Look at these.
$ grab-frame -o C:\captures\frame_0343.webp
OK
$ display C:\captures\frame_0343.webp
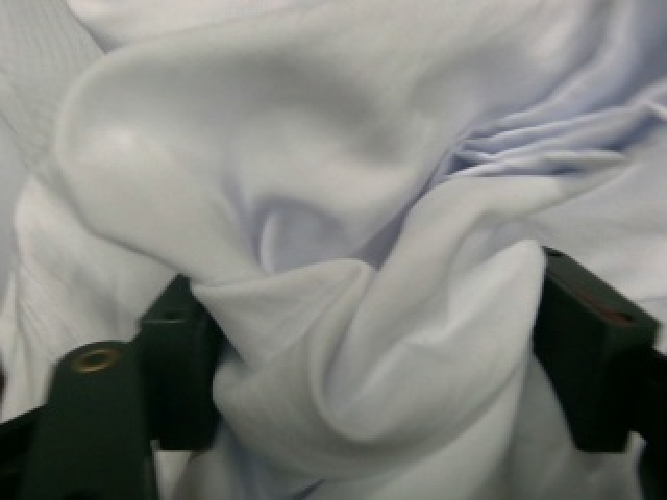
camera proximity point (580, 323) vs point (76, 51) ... Point (580, 323).
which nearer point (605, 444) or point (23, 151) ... Point (605, 444).
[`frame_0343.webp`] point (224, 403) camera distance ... 0.079 m.
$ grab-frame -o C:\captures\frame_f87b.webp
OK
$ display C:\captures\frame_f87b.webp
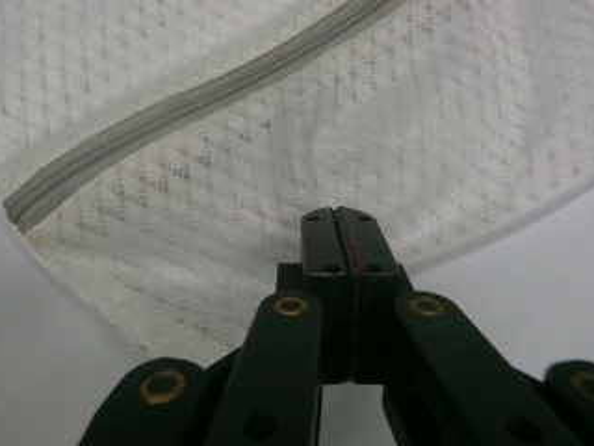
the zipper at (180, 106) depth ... 0.127 m.
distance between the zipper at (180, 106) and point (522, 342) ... 0.122 m.
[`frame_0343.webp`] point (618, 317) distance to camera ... 0.069 m.
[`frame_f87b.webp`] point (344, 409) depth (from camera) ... 0.107 m.
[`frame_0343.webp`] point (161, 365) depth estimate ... 0.072 m.
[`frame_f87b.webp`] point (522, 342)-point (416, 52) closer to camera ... Point (522, 342).
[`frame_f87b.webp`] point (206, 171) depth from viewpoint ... 0.119 m.
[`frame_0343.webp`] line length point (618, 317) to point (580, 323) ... 0.006 m.
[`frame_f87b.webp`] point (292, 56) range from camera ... 0.132 m.
